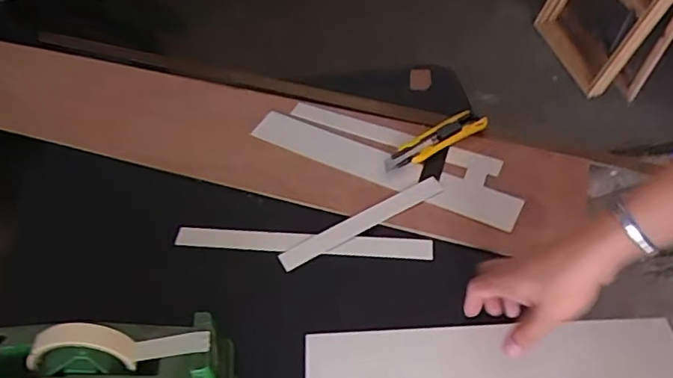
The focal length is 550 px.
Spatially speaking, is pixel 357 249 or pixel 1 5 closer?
pixel 357 249

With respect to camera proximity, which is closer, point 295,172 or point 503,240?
point 503,240

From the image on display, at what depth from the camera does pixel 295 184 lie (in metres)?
0.68

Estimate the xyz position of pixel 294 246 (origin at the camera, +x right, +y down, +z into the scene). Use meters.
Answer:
(-0.048, 0.066, 0.628)

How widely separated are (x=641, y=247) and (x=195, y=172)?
1.676 feet

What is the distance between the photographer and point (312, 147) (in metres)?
0.72

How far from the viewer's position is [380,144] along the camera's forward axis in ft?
2.38

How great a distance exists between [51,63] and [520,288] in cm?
80.9

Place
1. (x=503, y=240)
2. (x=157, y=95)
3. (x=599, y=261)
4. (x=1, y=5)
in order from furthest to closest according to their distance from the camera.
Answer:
(x=1, y=5) > (x=157, y=95) > (x=503, y=240) > (x=599, y=261)

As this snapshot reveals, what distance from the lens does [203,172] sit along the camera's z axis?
2.314ft

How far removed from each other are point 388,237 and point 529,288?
200mm

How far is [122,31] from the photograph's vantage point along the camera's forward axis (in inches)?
57.30

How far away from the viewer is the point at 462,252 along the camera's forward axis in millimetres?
610

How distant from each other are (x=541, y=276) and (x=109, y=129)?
1.909 ft

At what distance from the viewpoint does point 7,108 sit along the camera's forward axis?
785 mm

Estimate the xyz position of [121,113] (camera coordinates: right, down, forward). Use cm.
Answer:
(-29.9, -10.6, 76.1)

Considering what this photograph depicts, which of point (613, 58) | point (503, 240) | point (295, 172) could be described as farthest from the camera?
point (613, 58)

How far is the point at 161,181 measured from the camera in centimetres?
72.8

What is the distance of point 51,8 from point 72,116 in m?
0.78

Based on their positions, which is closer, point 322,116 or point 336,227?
point 336,227

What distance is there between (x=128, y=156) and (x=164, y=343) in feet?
1.15

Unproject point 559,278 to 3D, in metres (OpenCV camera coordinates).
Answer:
(0.179, 0.072, 0.439)

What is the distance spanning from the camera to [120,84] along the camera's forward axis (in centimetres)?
81.7
